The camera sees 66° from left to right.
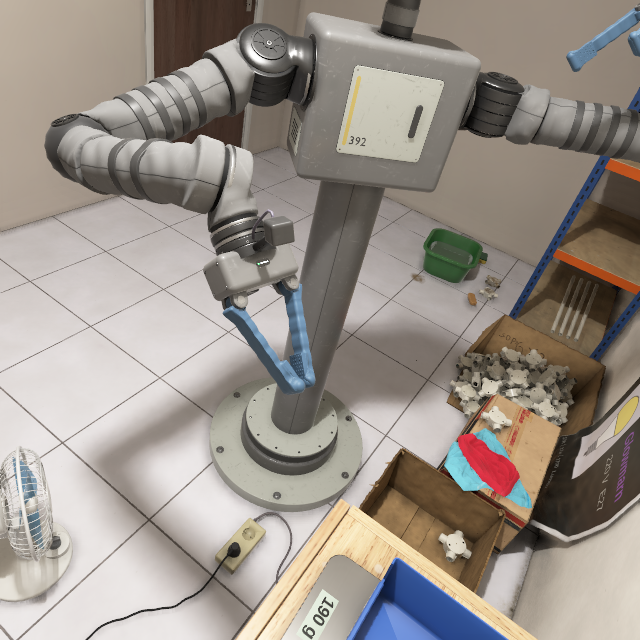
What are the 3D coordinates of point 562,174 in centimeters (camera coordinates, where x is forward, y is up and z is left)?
(287.0, 85.0, -141.7)

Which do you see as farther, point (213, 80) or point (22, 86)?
point (22, 86)

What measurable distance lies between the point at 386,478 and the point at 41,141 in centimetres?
214.9

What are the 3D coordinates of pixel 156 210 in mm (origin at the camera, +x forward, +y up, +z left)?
(2783, 620, 926)

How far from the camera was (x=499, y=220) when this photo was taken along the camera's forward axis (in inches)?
125.60

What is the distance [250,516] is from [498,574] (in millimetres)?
795

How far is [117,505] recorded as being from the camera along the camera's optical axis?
1.46 meters

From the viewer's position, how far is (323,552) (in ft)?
2.16

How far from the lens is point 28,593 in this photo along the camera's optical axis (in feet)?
4.03

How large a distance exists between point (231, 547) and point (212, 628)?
7.63 inches

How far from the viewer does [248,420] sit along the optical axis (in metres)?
1.62

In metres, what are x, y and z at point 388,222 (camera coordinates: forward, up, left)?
(3.256, 0.646, -0.454)

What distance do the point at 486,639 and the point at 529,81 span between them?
9.706ft

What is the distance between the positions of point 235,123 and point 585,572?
316.4 centimetres

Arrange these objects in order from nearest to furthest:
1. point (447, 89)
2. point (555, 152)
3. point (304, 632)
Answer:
point (304, 632) < point (447, 89) < point (555, 152)

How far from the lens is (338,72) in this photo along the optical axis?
878mm

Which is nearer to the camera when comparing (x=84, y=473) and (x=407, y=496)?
(x=84, y=473)

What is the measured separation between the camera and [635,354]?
1.80 meters

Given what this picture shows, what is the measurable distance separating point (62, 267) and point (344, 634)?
2.14 m

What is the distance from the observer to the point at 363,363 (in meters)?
2.15

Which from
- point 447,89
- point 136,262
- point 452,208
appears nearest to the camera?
point 447,89

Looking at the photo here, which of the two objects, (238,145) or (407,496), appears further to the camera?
(238,145)

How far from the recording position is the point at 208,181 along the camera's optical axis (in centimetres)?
51.9
